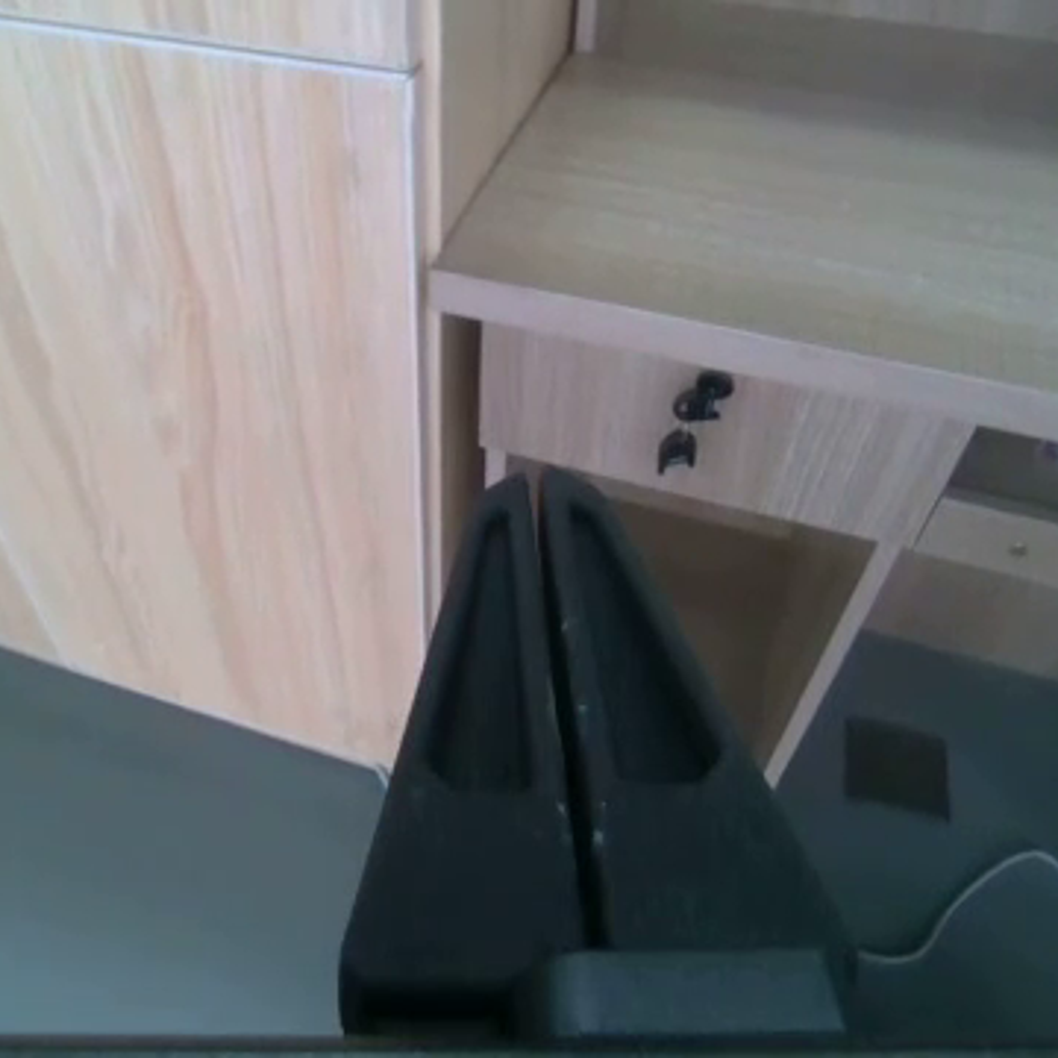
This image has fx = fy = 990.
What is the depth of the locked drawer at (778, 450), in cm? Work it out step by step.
Actual size ≈ 25.5 cm
Edge pixels: (482, 386), (942, 486)
Apparent size = √((942 − 482)² + (486 − 386)²) = 471 px
Distance from the camera = focal length × actual size ÷ apparent size = 990 × 25.5 ÷ 471 = 53.6 cm
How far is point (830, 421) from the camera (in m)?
0.516
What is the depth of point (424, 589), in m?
0.707
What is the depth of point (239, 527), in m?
0.720
